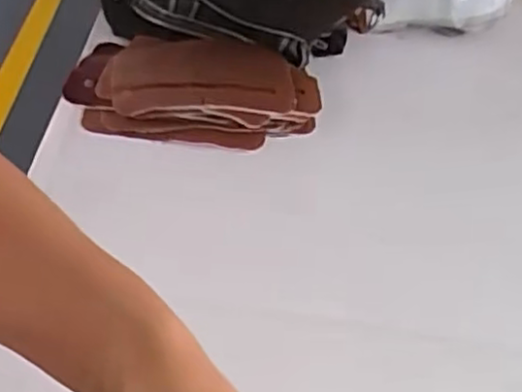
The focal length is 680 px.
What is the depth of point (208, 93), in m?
0.72
